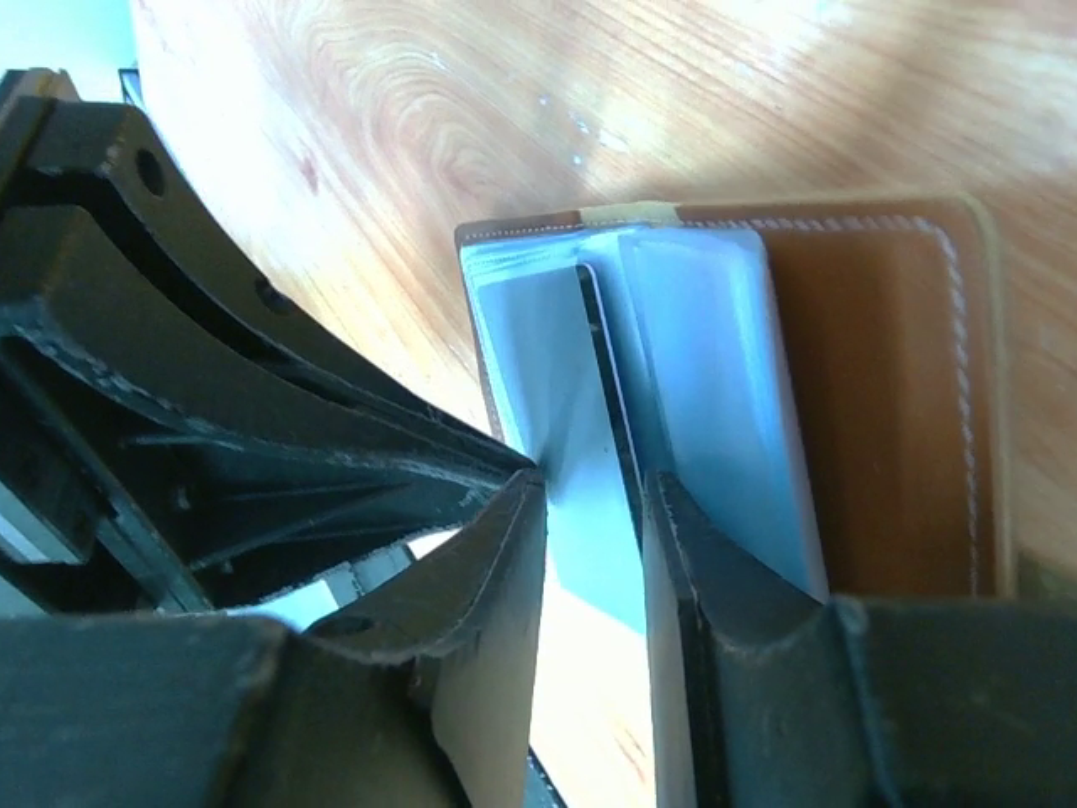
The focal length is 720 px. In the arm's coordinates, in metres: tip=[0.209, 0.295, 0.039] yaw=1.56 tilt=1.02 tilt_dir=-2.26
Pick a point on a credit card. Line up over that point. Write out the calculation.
Credit card: pixel (608, 393)
Where the gripper would land: (614, 469)
Gap right in the image ≈ -0.001 m
Gap up in the image ≈ 0.018 m
Image right, in the arm's axes = (cos(yaw), sin(yaw)) = (cos(1.56), sin(1.56)) = (0.011, 1.000)
Image up, in the arm's axes = (-sin(yaw), cos(yaw)) = (-1.000, 0.011)
Move = gap right × image right + gap up × image up = -0.001 × (0.011, 1.000) + 0.018 × (-1.000, 0.011) = (-0.018, -0.001) m
New position = tip + move = (0.209, 0.295) + (-0.018, -0.001) = (0.191, 0.294) m
Distance to move = √((-0.018)² + (-0.001)²) = 0.018 m
Lined up before moving (within 0.02 m)? 0.018 < 0.02, so yes
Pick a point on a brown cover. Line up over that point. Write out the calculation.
Brown cover: pixel (879, 406)
Where the gripper would land: (614, 469)
Gap right in the image ≈ 0.053 m
Gap up in the image ≈ 0.026 m
Image right, in the arm's axes = (cos(yaw), sin(yaw)) = (cos(1.56), sin(1.56)) = (0.011, 1.000)
Image up, in the arm's axes = (-sin(yaw), cos(yaw)) = (-1.000, 0.011)
Move = gap right × image right + gap up × image up = 0.053 × (0.011, 1.000) + 0.026 × (-1.000, 0.011) = (-0.025, 0.053) m
New position = tip + move = (0.209, 0.295) + (-0.025, 0.053) = (0.184, 0.348) m
Distance to move = √((-0.025)² + 0.053²) = 0.059 m
Lined up before moving (within 0.02 m)? 0.059 ≥ 0.02, so no
